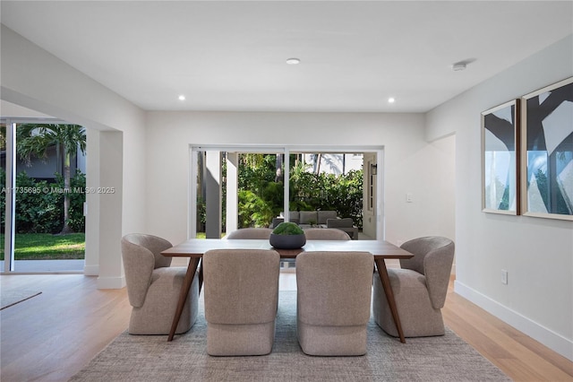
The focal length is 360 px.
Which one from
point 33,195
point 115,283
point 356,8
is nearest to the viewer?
point 356,8

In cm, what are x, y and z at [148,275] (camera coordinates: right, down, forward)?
(-109, 67, 283)

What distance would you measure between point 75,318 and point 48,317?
0.26m

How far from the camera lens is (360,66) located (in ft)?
10.9

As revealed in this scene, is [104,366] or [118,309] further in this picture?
[118,309]

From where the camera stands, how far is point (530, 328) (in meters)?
2.96

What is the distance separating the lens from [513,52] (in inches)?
116

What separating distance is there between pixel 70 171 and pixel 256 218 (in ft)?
9.15

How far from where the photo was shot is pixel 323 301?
243 centimetres

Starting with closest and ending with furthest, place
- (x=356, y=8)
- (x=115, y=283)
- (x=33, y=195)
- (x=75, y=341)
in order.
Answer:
1. (x=356, y=8)
2. (x=75, y=341)
3. (x=115, y=283)
4. (x=33, y=195)

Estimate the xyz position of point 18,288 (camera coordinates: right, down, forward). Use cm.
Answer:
(-325, 118, 437)

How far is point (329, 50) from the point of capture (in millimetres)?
2945

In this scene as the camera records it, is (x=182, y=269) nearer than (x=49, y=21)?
No

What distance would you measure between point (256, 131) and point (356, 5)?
3.19 metres

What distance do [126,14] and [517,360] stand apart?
3.54 meters

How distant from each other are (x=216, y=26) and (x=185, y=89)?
1.71 metres

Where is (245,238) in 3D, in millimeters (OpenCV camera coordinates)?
(-425, 500, 3762)

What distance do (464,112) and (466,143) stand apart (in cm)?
37

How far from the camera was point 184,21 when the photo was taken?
2.45 meters

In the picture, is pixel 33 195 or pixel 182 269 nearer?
pixel 182 269

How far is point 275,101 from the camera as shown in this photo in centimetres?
465

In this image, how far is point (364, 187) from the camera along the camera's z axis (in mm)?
5457

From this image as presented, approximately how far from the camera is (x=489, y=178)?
3.64 m
